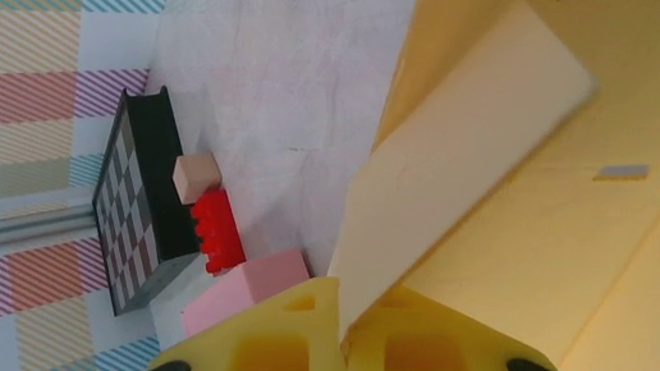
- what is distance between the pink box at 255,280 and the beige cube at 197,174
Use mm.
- They're about 155 mm apart.
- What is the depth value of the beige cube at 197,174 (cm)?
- It's roughly 41.7 cm from the lens.
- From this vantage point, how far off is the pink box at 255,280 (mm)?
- Close to 286 mm.
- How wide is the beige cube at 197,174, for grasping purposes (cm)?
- 4.0 cm
